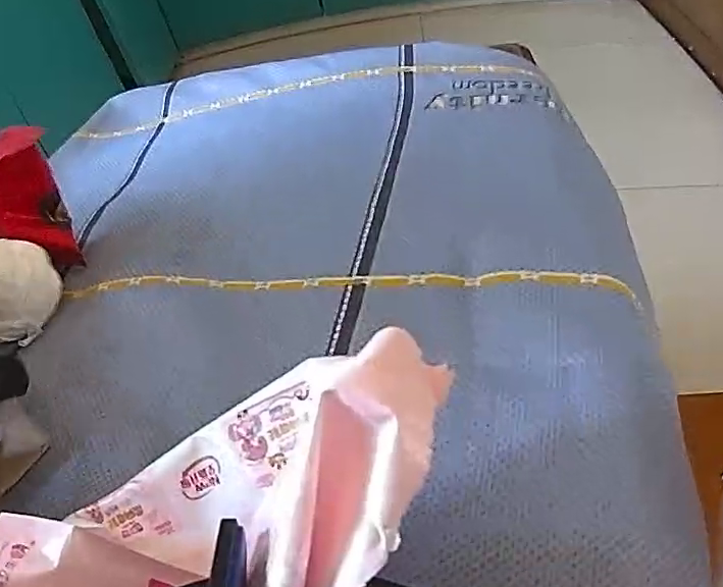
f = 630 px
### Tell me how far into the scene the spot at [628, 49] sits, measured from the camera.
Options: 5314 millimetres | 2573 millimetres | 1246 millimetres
1246 millimetres

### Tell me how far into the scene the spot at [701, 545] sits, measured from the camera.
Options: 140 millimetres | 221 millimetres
140 millimetres

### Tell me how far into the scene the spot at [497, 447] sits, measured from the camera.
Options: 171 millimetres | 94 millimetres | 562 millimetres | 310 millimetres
171 millimetres

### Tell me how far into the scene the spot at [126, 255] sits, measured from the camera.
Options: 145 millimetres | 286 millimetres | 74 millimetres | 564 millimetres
286 millimetres

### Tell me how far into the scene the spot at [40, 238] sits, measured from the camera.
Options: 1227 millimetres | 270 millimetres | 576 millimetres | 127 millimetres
270 millimetres

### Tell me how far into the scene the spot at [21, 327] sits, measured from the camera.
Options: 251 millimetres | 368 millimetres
251 millimetres

